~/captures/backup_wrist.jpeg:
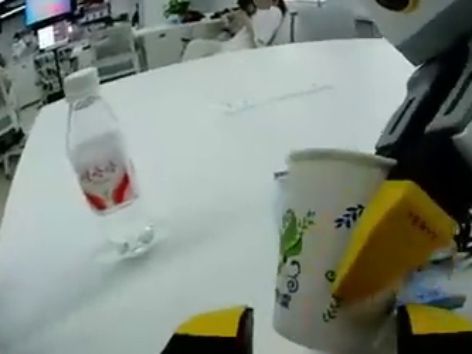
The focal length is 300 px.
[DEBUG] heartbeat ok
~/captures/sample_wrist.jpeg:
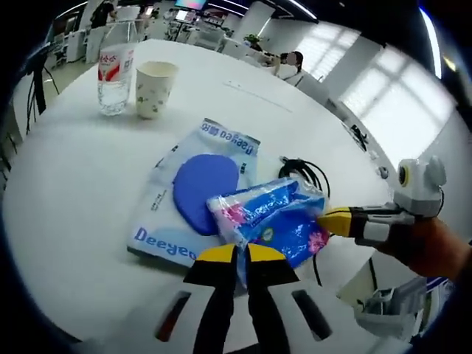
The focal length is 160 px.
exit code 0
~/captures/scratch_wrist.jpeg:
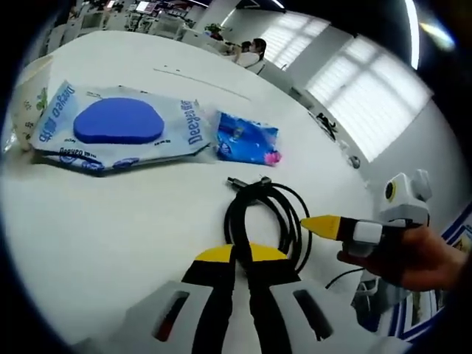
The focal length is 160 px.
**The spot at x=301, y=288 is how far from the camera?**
0.053 m

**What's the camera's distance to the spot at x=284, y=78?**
1.640 m

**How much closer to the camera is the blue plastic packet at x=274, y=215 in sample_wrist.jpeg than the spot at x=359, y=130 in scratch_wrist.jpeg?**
1.592 m

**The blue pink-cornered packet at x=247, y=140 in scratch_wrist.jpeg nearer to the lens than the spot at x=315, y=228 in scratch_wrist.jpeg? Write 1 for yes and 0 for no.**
0

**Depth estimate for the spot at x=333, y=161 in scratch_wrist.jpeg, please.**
0.624 m

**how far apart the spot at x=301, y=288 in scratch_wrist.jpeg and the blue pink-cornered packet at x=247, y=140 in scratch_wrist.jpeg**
0.219 m

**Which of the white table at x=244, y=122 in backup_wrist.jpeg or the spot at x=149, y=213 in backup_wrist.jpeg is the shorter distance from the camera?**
the spot at x=149, y=213 in backup_wrist.jpeg

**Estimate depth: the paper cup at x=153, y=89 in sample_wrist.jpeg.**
0.165 m

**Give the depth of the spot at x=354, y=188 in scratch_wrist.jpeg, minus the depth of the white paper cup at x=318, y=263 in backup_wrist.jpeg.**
0.537 m

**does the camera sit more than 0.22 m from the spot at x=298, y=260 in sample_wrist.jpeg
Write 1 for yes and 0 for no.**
0

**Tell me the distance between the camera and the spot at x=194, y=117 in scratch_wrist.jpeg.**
0.173 m

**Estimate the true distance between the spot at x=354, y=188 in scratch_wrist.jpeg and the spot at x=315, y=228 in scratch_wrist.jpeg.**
0.704 m

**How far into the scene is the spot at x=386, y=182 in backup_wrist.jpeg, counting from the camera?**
0.096 m

